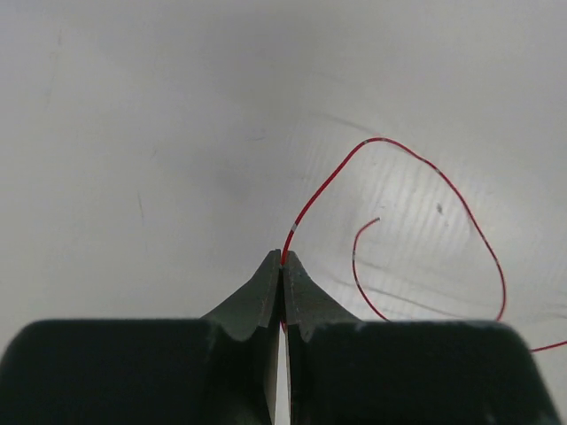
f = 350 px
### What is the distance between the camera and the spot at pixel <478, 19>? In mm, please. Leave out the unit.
178

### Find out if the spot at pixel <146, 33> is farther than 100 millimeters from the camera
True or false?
True.

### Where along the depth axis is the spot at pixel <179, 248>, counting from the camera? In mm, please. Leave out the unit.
224

